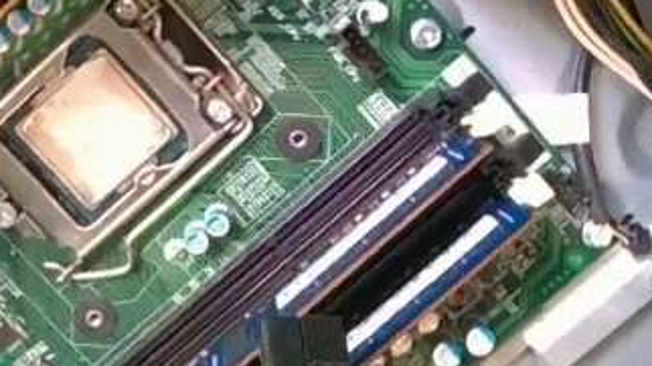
<question>Looking at this image, is the processor socket at <136, 106> narrow enough for a gripper whose fingers open to 0.1 m?</question>
<answer>Yes</answer>
<question>Camera stays still; the motherboard at <82, 94> moves. Right or left to be horizontally centred?</question>
<answer>right</answer>
<question>Is it left or right that the processor socket at <136, 106> needs to move in order to be horizontally centred in the image?</question>
<answer>right</answer>
